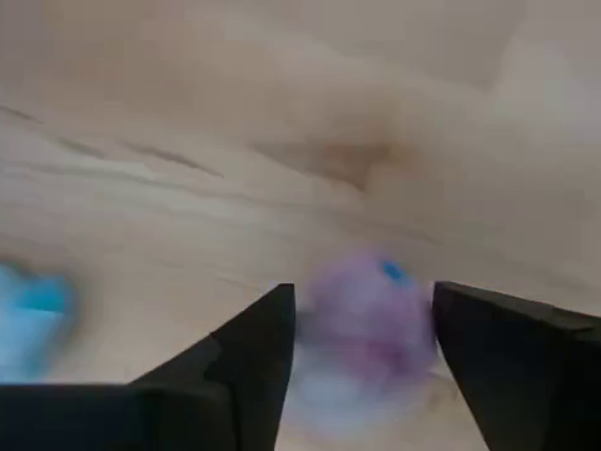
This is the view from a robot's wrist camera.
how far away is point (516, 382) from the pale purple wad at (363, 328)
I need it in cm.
It comes to 6.3 cm.
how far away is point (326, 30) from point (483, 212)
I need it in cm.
It comes to 6.9 cm.
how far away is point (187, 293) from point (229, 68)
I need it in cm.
It comes to 7.5 cm.
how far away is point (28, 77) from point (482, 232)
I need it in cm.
It comes to 15.2 cm.
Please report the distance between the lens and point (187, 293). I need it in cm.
The depth is 14.2 cm.
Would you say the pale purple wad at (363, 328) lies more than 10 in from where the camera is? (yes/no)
No
